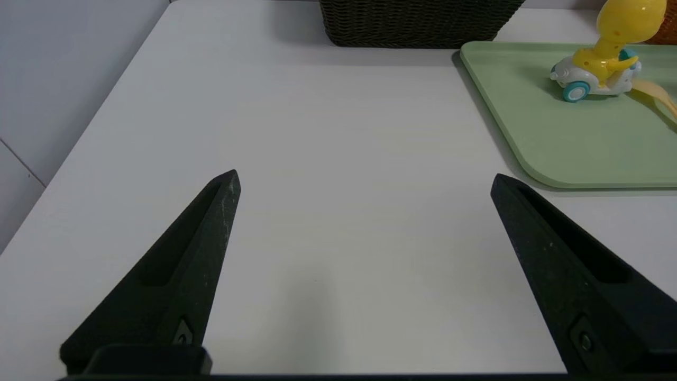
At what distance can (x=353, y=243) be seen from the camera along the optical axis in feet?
0.867

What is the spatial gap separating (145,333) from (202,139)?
11.85 inches

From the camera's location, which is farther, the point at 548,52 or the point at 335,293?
the point at 548,52

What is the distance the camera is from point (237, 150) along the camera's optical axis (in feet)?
1.078

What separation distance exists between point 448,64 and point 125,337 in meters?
0.474

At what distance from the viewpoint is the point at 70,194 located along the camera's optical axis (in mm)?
286

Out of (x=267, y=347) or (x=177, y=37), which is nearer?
(x=267, y=347)

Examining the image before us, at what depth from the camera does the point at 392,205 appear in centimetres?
29.1

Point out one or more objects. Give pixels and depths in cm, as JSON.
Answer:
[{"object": "duck toy", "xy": [609, 53], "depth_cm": 36.7}, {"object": "tray", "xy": [560, 126], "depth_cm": 36.6}]

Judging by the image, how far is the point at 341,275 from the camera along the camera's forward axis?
0.246 m

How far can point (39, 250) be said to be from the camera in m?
0.251

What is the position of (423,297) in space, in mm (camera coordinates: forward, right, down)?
(238, 60, 73)

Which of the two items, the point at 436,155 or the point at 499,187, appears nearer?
the point at 499,187

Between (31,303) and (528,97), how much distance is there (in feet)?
1.639

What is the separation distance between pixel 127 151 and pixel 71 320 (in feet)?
0.537

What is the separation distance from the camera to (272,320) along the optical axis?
224 millimetres

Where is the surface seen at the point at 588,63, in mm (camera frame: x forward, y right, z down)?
(379, 282, -145)

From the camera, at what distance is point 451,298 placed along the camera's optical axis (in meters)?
0.238
